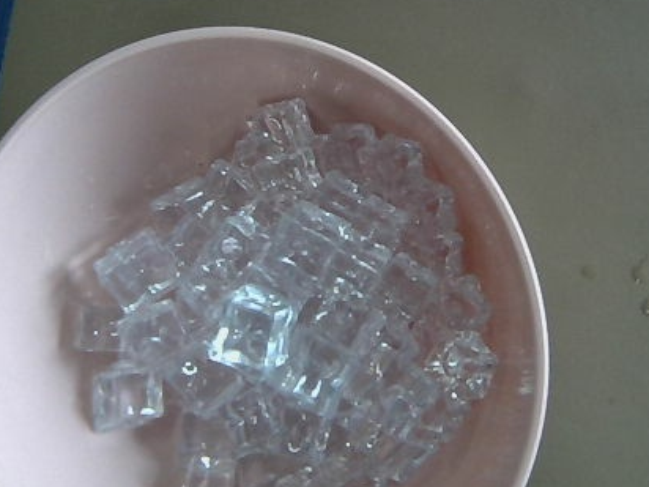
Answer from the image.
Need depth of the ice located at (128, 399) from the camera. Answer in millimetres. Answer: about 289mm
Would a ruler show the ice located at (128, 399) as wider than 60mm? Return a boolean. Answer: false
